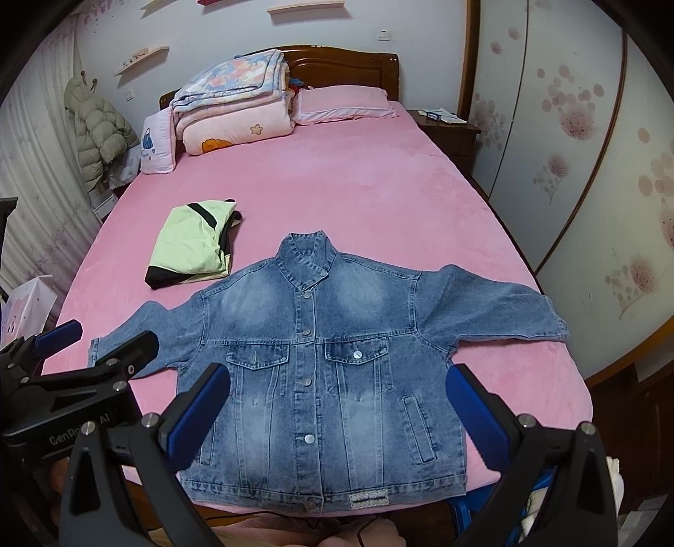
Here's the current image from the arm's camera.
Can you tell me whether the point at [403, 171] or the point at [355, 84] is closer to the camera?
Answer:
the point at [403, 171]
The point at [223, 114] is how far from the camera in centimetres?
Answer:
approximately 101 centimeters
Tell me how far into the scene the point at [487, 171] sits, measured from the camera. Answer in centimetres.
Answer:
approximately 152 centimeters
